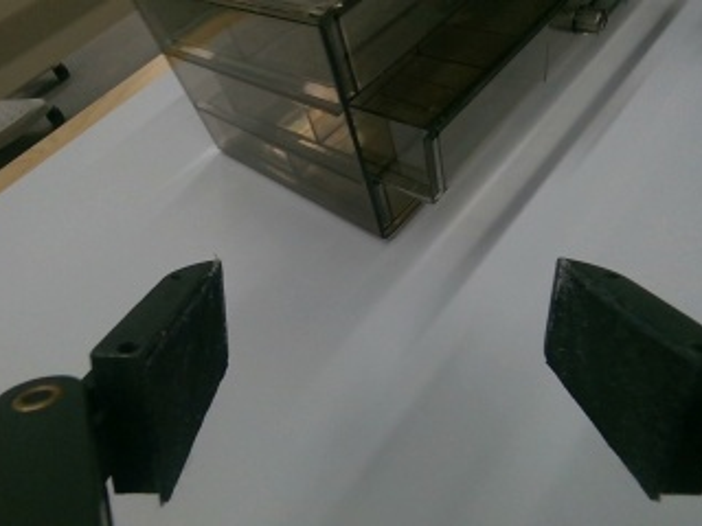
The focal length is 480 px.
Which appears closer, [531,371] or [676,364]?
[676,364]

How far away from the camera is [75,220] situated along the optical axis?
0.28 meters

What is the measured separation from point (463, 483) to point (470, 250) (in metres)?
0.09

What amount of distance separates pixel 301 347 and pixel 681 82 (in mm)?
223

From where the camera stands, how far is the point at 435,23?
0.18 meters

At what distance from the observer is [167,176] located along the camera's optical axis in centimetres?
28.7

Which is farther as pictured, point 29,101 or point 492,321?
point 29,101

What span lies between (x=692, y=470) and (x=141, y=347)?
3.26 inches

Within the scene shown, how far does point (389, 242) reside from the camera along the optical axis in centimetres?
21.8

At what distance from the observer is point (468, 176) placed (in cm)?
23.1

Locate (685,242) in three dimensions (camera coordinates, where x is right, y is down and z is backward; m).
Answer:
(0.129, -0.008, -0.186)

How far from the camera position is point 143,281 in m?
0.24

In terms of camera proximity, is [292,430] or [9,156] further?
[9,156]

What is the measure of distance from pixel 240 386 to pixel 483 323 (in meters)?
0.10

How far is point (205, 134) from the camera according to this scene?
0.30 metres

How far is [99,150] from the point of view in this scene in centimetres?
32.3

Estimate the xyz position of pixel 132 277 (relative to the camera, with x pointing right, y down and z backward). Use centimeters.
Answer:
(-11.3, 0.7, -24.2)

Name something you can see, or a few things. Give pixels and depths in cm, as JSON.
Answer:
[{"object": "box", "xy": [354, 99], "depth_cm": 16.1}]
